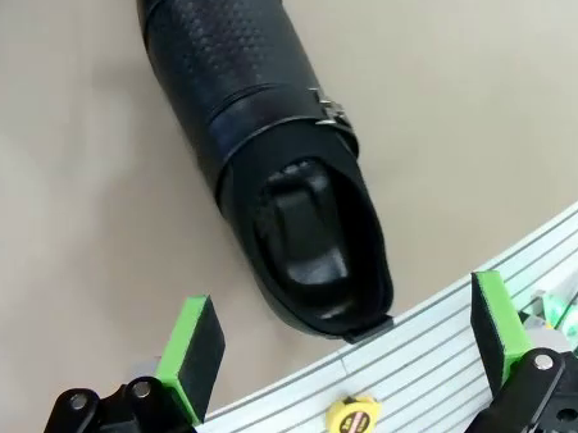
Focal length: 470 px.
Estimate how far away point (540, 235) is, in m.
0.60
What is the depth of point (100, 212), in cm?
25.5
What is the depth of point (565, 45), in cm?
40.1
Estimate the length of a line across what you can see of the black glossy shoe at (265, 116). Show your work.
Real size ≈ 6.8 cm
Endpoints: (196, 149), (321, 90)
Apparent size = sqrt((321 - 196)^2 + (149 - 90)^2) = 138 px
